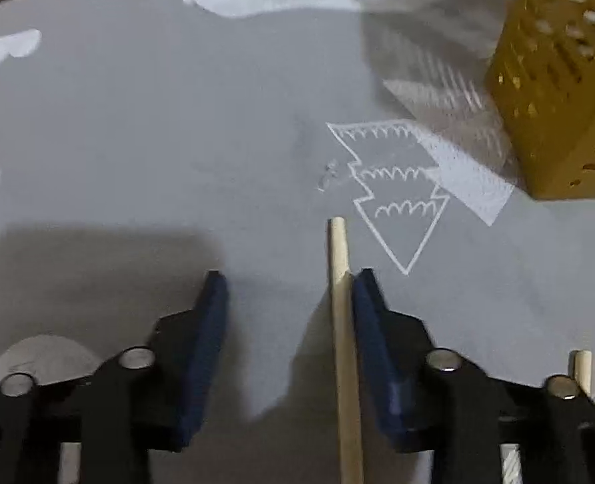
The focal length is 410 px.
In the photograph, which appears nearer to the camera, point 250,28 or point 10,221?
point 10,221

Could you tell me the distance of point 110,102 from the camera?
6.60 inches

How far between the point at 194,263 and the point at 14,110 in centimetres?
13.8

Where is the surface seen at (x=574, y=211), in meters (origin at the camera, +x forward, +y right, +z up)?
(0.142, 0.114, 0.008)

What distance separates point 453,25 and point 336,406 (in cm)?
19.2

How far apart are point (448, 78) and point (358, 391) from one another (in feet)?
0.466

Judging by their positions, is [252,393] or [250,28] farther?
[250,28]

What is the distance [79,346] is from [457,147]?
0.159m

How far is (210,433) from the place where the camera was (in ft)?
0.367

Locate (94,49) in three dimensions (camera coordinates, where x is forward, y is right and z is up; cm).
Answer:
(18.6, -11.1, 10.1)

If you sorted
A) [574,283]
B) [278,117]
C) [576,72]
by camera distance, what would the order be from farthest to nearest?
[278,117] → [574,283] → [576,72]

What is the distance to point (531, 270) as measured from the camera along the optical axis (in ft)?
0.432

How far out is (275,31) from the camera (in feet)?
0.606

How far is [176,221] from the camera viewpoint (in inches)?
5.58

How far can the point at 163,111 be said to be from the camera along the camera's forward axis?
0.164 metres

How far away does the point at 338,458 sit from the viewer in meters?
0.109

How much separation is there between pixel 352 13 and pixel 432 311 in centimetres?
15.6

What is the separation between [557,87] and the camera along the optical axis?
0.119 metres

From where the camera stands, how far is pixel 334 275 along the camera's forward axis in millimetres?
132

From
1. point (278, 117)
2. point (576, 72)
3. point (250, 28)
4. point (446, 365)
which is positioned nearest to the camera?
point (446, 365)

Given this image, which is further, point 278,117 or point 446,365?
point 278,117

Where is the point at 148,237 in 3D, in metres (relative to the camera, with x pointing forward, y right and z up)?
(0.139, -0.053, 0.001)

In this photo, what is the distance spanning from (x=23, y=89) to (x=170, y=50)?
3.45 inches
